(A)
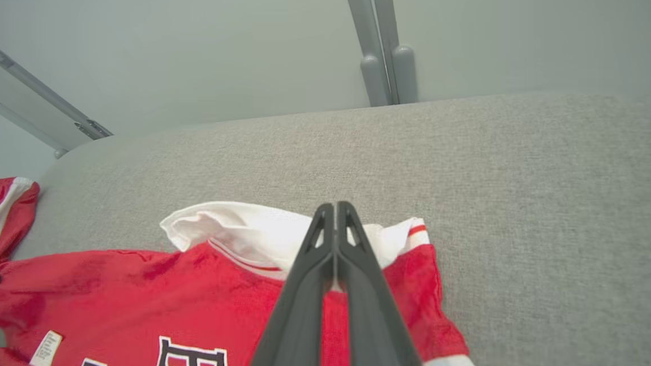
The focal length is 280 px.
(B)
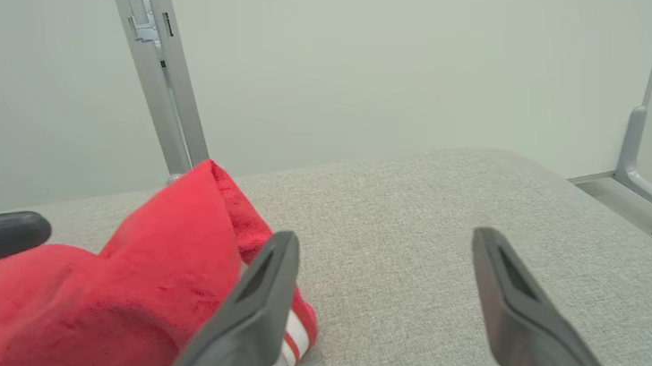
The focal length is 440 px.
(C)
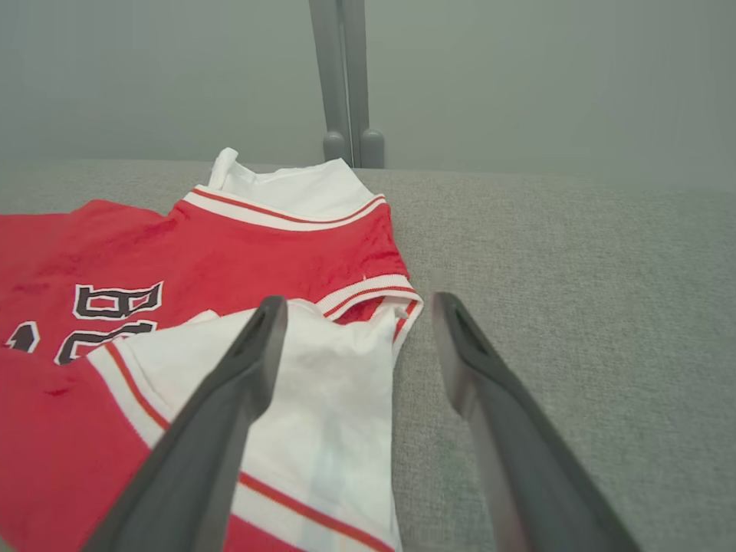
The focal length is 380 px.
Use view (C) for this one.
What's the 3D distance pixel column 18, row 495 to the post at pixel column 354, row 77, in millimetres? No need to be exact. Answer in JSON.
{"result_mm": 594}
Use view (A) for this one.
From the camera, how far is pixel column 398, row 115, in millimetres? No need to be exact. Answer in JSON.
{"result_mm": 273}
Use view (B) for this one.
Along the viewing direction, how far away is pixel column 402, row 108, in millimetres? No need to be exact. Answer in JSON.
{"result_mm": 867}
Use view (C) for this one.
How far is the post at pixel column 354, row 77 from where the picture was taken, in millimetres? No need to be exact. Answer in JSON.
{"result_mm": 569}
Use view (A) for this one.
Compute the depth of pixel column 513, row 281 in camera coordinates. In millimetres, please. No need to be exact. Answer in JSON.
{"result_mm": 159}
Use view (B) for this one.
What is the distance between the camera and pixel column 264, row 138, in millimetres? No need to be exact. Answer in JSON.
{"result_mm": 832}
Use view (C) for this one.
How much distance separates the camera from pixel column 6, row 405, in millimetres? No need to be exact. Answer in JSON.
{"result_mm": 177}
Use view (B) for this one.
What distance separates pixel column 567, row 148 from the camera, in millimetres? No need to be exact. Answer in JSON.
{"result_mm": 1026}
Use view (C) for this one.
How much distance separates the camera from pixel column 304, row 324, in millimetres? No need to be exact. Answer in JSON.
{"result_mm": 192}
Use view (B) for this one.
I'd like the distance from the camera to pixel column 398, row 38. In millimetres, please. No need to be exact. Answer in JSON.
{"result_mm": 805}
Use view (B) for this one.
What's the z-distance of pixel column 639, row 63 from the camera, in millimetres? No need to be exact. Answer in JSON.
{"result_mm": 968}
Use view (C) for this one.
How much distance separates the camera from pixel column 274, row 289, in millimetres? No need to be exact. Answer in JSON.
{"result_mm": 232}
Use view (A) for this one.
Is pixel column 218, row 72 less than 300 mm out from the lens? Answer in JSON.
{"result": false}
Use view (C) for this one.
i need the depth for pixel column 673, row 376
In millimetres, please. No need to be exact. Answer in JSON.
{"result_mm": 193}
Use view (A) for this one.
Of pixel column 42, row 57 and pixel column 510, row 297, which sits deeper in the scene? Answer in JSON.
{"result": "pixel column 42, row 57"}
